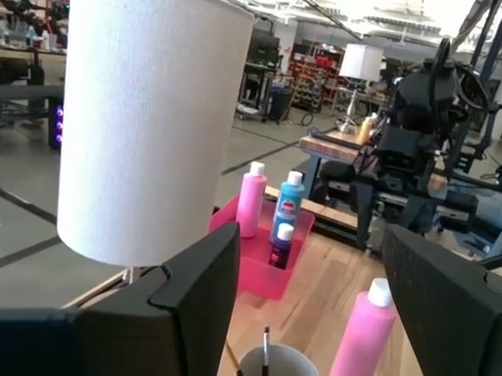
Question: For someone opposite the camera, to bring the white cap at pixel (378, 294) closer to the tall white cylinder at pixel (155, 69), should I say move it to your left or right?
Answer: right

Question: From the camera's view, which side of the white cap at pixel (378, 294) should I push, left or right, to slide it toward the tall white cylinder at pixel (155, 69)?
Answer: right

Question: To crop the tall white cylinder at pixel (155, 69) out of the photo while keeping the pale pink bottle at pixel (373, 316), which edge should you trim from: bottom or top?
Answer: top

